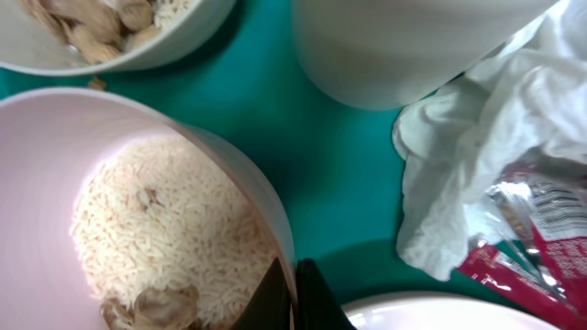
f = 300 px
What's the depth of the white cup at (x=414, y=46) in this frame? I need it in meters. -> 0.066 m or so.
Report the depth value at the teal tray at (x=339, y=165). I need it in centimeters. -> 13.4 cm from the camera.
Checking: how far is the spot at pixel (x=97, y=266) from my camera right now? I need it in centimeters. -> Around 11.7 cm.
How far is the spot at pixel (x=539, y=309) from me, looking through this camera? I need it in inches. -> The depth is 4.9 in.
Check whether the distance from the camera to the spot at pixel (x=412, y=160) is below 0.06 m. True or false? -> false
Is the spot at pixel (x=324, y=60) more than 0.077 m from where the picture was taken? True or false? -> true
